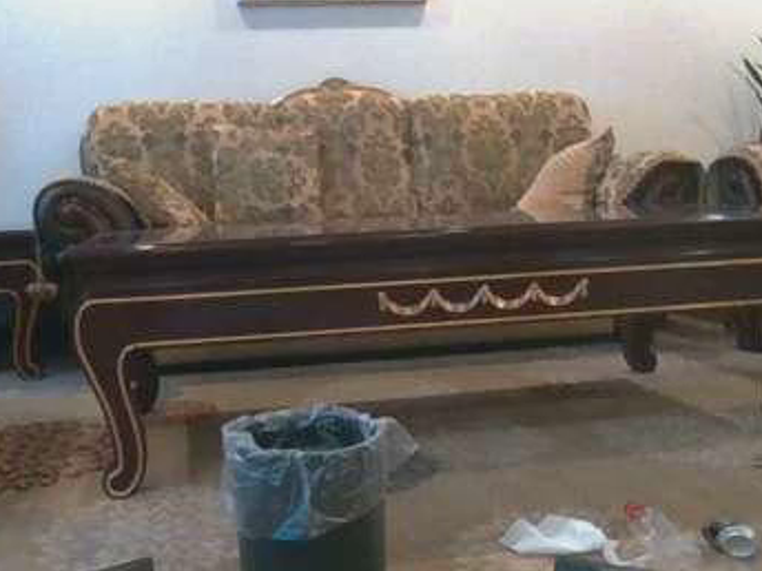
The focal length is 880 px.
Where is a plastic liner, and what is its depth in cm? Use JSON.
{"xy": [304, 468], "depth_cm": 115.7}
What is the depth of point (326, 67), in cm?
372.9
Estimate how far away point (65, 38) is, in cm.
354.8
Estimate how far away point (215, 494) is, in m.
1.80
